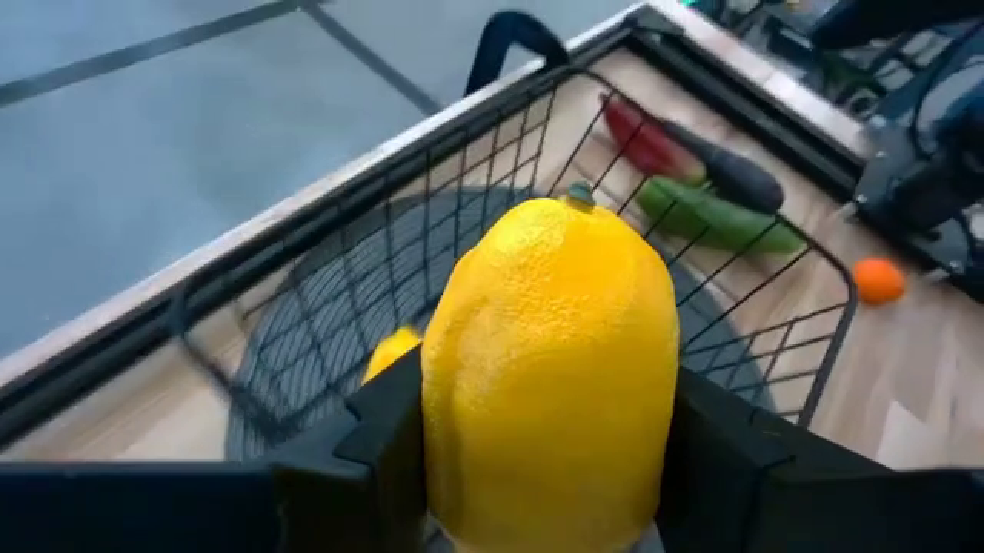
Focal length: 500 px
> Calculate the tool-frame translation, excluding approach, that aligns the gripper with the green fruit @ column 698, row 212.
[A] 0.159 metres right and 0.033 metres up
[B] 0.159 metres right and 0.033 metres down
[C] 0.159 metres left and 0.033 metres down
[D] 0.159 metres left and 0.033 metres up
[B] 0.159 metres right and 0.033 metres down
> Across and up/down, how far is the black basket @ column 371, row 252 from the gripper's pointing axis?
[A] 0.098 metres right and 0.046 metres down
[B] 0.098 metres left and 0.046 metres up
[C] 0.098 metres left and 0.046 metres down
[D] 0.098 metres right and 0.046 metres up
[C] 0.098 metres left and 0.046 metres down
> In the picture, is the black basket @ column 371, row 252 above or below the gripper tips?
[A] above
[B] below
[A] above
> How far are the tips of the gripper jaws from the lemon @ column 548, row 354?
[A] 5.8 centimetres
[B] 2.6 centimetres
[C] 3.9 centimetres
[C] 3.9 centimetres
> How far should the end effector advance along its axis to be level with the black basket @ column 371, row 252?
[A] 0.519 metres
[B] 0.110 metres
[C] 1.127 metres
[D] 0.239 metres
[D] 0.239 metres
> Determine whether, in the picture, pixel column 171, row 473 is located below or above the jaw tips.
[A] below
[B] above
[A] below
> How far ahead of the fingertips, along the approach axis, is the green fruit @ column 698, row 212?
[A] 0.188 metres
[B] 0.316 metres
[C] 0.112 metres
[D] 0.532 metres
[B] 0.316 metres
